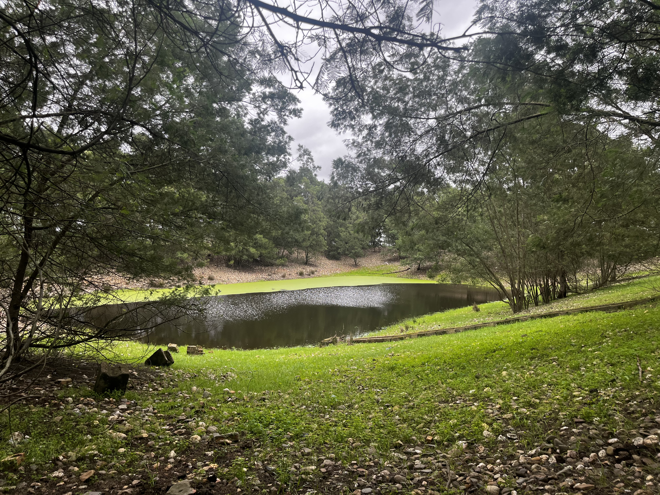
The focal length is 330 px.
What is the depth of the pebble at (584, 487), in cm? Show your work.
Opposite edges: (573, 486), (595, 487)
Real span ≈ 15.4 cm
Apparent span = √((595 - 573)² + (487 - 486)²) = 22 px
Distance = focal length × real span / apparent span = 330 × 15.4 / 22 = 231.0 cm
